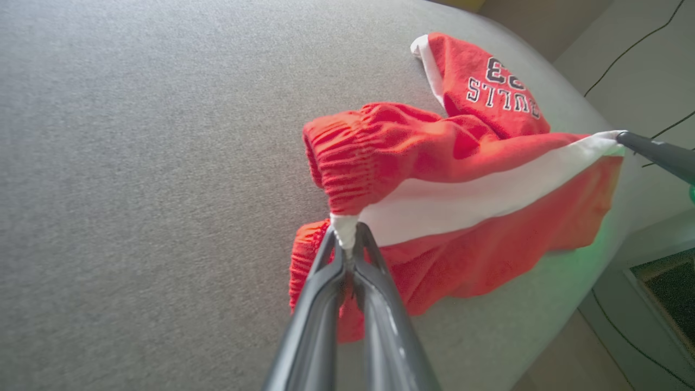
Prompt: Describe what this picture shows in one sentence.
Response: Two grippers hold a crumpled red and white piece of clothing on a grey fabric-like surface, with dark cables visible at the right.

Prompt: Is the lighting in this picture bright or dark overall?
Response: Bright, with a slight haze

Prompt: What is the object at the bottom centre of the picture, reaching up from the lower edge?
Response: A grey gripper

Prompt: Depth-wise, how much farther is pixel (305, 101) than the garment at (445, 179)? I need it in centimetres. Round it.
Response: Around 6 centimeters.

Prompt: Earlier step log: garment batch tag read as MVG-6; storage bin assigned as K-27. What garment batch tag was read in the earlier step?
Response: MVG-6

